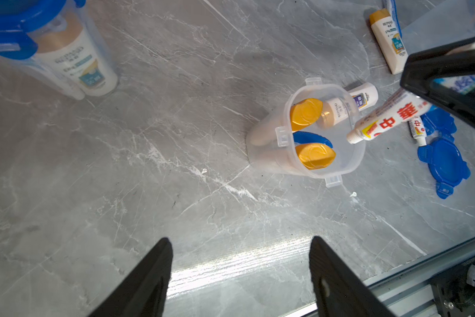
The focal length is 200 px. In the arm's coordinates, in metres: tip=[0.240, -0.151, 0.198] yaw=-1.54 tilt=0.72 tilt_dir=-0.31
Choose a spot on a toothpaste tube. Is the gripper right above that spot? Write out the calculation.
Toothpaste tube: at (387, 119)
Spot straight below the gripper: (203, 203)
Gap right in the picture ≈ 0.127 m
Gap up in the picture ≈ 0.073 m
Picture right, in the arm's axes = (cos(yaw), sin(yaw)) = (cos(-1.54), sin(-1.54)) = (0.031, -1.000)
Picture up, in the arm's axes = (-sin(yaw), cos(yaw)) = (1.000, 0.031)
Move = gap right · picture right + gap up · picture up = 0.127 · (0.031, -1.000) + 0.073 · (1.000, 0.031) = (0.077, -0.125) m
Target = tip + move = (0.240, -0.151) + (0.077, -0.125) = (0.317, -0.276) m
Length of the move = √(0.077² + (-0.125)²) = 0.147 m
Lined up (within 0.02 m)? 0.147 ≥ 0.02, so no
